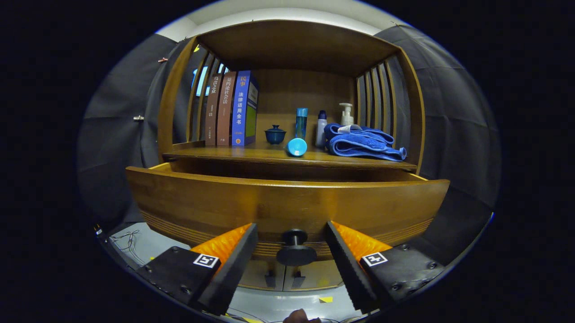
Give me the depth of the spot at pixel (214,87). (Unit: millimeters)
326
Give the pixel coordinates of the drawer. Answer "absent" if you can't see it.
(287,202)
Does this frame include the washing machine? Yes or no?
No.
Camera-to-tall blue bottle @ (301,122) range in millimeters? Answer "absent" if you can't see it.
443
Tell me how far into the scene the spot at pixel (321,163) sits, measured from the camera. (Unit: millimeters)
221
Compute the depth of the pump bottle in camera coordinates. (Unit: millimeters)
Answer "absent" if you can't see it.
443
